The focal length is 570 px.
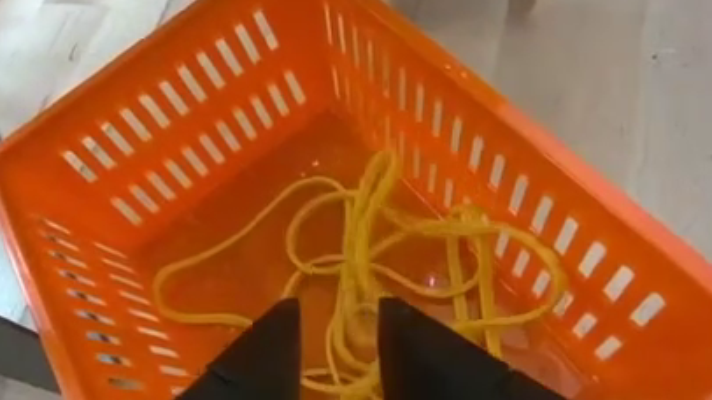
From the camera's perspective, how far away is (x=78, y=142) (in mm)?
159

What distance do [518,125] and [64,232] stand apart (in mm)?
126

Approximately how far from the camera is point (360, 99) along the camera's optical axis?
182 millimetres

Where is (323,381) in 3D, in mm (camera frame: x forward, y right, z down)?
(156, -9, 50)

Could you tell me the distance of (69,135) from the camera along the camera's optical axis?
0.156 meters

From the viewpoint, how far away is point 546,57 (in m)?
0.198

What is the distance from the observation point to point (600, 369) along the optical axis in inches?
5.64

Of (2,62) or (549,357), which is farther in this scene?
(2,62)

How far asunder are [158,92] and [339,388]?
0.100 metres

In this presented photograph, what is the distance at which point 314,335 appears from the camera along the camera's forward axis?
0.163m

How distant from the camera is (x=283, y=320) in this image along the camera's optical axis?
0.093m

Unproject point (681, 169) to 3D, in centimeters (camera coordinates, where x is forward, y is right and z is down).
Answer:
(17.1, 9.1, -0.8)

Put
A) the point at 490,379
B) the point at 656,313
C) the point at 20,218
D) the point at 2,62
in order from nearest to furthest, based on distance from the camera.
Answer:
the point at 490,379 → the point at 656,313 → the point at 20,218 → the point at 2,62

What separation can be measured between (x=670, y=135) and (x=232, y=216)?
0.135 m

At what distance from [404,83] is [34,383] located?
12.8cm

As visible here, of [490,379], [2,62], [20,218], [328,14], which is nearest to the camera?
[490,379]

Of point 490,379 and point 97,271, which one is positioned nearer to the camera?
point 490,379

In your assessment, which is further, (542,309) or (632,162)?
(632,162)

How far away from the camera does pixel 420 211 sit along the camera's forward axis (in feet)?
0.573

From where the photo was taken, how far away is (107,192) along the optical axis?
0.564 feet

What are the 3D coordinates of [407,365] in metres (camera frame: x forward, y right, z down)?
(0.086, 0.008, 0.025)

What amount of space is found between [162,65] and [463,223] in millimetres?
97

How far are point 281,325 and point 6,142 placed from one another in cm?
11.0
